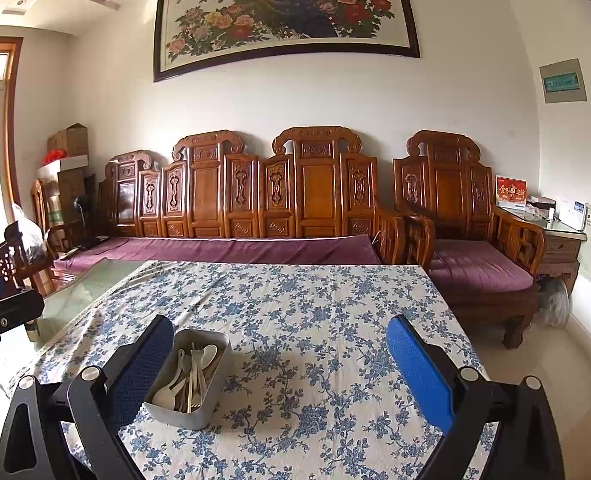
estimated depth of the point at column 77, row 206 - 1.45 m
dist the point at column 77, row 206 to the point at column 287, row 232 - 1.57 m
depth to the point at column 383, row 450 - 0.28 m
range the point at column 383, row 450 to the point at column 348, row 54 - 1.78 m
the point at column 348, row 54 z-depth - 1.31 m
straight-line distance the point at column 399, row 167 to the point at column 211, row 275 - 1.20 m
